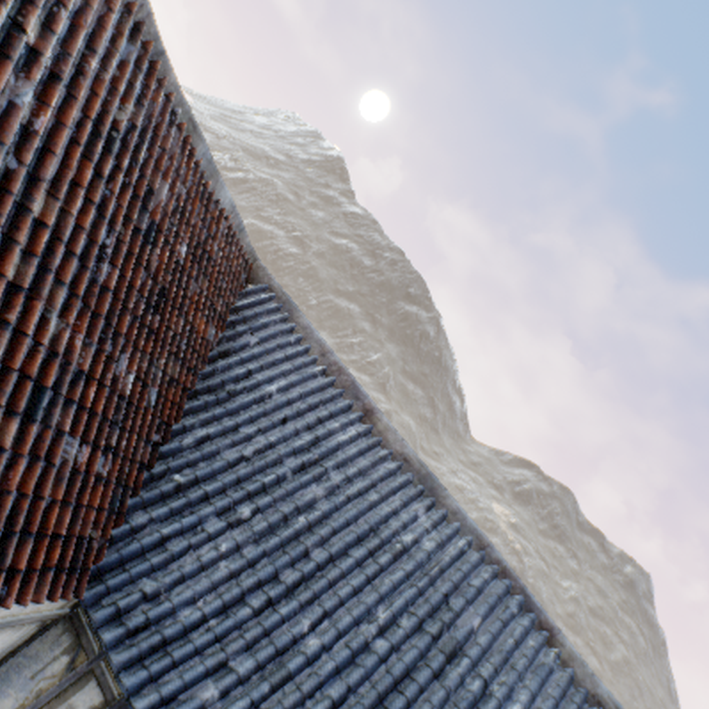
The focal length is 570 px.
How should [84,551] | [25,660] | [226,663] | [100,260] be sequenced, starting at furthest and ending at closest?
[25,660], [226,663], [84,551], [100,260]

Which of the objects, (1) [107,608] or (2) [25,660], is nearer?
(1) [107,608]

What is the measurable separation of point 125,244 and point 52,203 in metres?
0.98

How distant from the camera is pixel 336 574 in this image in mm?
5742

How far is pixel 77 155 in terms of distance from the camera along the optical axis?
3529 millimetres

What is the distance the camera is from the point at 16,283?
10.5 feet

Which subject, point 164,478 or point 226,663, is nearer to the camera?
point 226,663

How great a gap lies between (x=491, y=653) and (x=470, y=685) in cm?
44

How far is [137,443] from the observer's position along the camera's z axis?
515 centimetres

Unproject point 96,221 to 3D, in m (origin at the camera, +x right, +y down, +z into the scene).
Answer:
(-1.92, -0.99, 3.95)

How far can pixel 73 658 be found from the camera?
5.20 m

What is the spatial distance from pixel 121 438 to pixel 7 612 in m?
1.46

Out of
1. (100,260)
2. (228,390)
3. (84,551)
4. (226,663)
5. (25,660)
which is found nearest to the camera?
(100,260)

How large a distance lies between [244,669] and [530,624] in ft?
10.4

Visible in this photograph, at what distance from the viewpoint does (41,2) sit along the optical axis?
2993 mm

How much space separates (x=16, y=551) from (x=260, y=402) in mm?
3331

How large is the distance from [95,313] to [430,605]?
4284mm

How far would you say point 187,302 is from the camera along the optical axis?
5839mm

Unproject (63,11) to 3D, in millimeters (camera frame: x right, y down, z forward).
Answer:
(-1838, -2157, 3193)

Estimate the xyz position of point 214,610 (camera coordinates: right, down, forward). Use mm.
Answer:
(-1220, 2127, 4951)

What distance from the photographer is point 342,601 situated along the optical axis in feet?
18.4

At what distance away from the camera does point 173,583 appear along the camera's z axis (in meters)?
4.91

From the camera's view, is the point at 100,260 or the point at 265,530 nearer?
the point at 100,260
